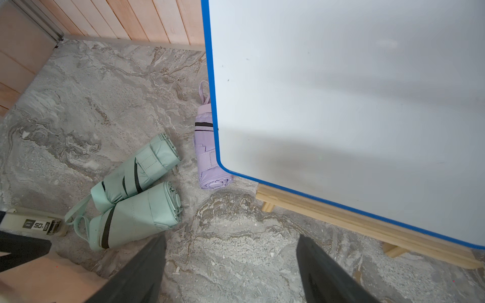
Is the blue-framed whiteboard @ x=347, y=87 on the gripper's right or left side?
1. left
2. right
2

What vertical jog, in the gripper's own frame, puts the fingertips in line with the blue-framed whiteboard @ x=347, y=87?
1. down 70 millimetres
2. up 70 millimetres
2

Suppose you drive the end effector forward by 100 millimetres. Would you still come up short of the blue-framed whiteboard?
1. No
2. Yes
1

